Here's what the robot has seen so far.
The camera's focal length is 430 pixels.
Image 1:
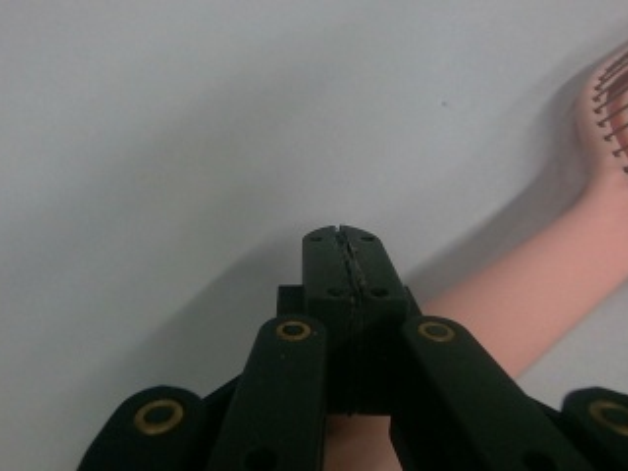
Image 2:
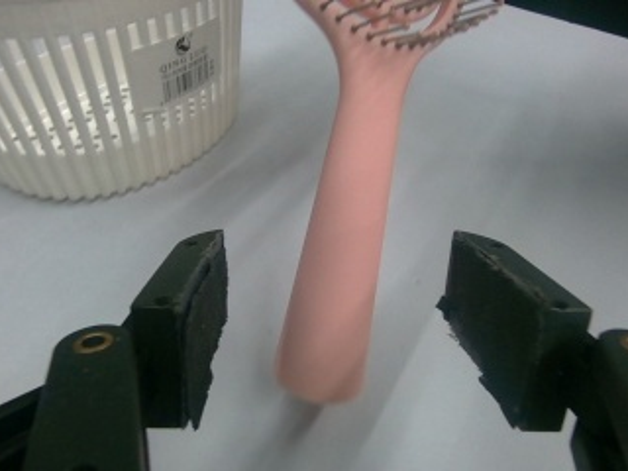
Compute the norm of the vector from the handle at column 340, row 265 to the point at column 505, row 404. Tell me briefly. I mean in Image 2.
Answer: It's about 6.1 centimetres.
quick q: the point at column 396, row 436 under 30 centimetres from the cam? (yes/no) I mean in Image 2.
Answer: yes
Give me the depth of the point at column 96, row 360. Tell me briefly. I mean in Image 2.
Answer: 6.1 centimetres, roughly.
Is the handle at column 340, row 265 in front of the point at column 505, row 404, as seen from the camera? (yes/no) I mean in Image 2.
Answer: no
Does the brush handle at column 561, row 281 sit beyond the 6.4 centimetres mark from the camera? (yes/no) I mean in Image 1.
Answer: yes
